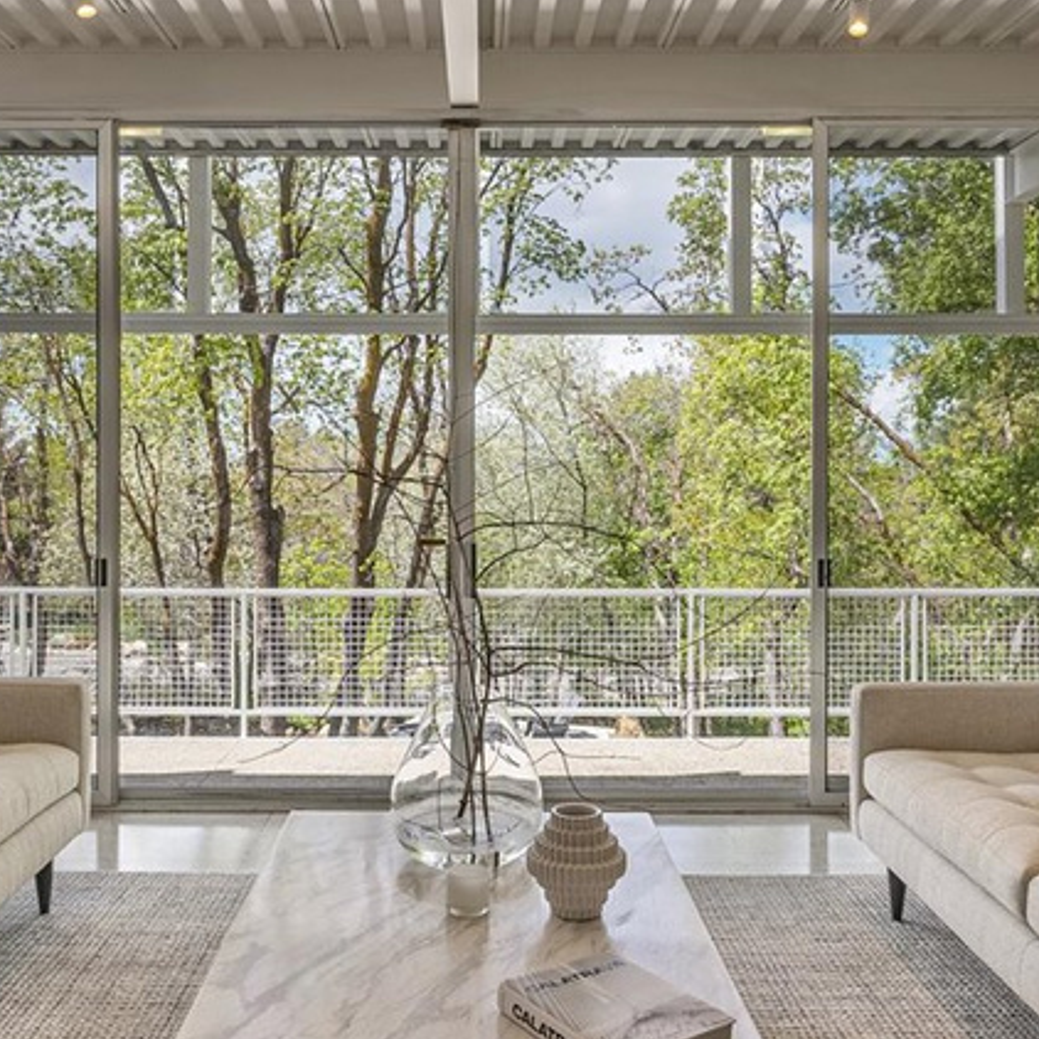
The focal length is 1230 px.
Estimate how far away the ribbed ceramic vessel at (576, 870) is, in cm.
222.3
